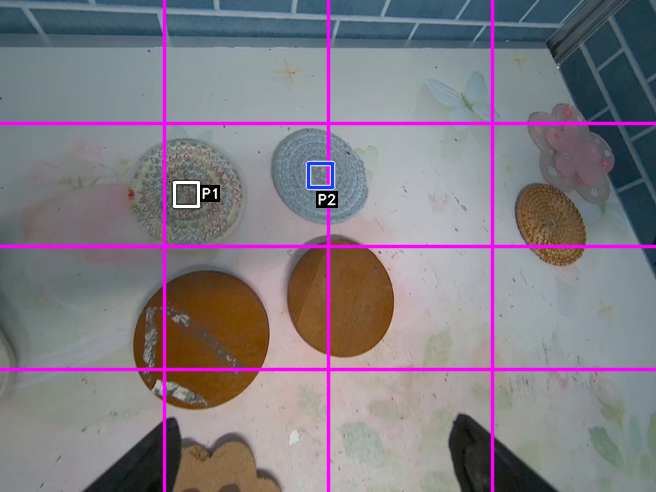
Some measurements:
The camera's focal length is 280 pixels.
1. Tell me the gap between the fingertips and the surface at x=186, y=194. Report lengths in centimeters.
24.1 centimeters.
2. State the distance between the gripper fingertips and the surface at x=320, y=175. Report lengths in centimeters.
25.4 centimeters.
